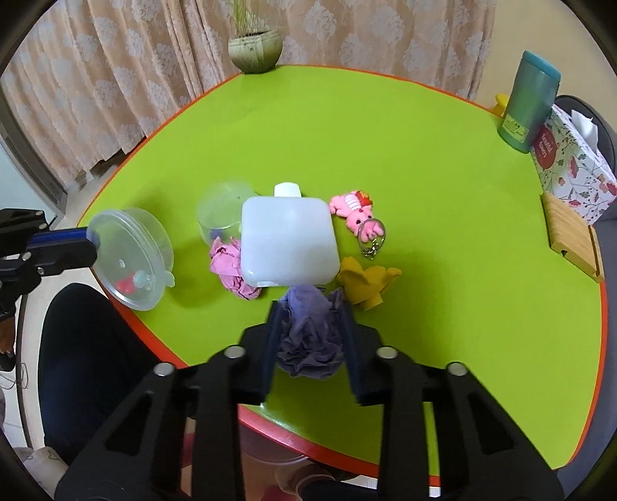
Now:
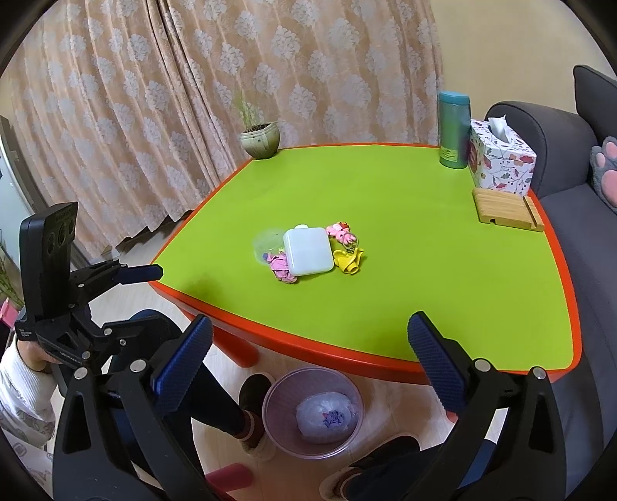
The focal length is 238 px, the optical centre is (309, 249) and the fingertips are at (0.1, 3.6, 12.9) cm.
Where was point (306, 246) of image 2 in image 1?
[282, 236]
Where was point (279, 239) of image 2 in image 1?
[240, 209]
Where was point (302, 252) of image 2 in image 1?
[272, 248]
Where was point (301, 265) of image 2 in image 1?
[268, 271]
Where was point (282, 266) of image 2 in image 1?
[229, 268]
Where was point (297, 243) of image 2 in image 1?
[265, 228]
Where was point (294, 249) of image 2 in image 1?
[255, 240]
